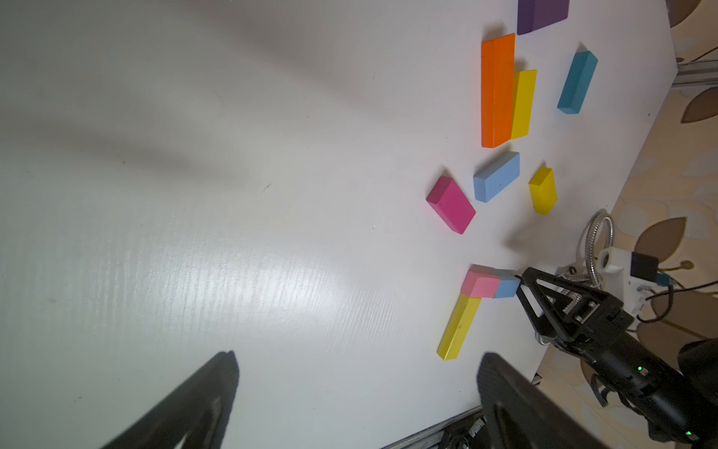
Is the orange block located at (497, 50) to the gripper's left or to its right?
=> Right
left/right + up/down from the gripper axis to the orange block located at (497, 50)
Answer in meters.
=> 0.122 m to the right, 0.116 m up
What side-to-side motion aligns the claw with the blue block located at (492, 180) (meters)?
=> 0.144 m to the right
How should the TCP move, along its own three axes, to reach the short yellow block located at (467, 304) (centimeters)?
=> 14.1 cm to the right, 14.5 cm down, 18.1 cm forward
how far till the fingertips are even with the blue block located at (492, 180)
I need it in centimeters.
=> 19.7 cm
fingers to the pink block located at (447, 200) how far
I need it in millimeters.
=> 185 mm
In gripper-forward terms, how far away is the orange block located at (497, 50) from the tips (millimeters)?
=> 197 mm
